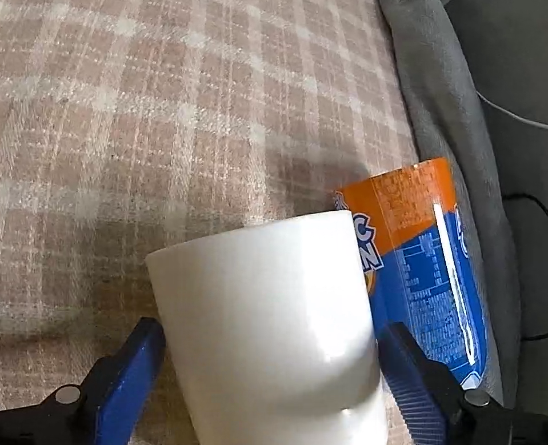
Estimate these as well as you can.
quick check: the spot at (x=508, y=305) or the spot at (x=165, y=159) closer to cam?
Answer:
Looks like the spot at (x=165, y=159).
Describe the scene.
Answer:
A smooth white cup-like object sits between two dark gripper fingertips at the bottom of the view. An orange and blue package with a white stripe lies beside it. Beneath them is beige and brown plaid fabric, with dark grey material along the right side.
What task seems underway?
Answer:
Apparently grasping or placing the white cup-like object.
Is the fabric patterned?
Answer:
Yes, it's plaid.
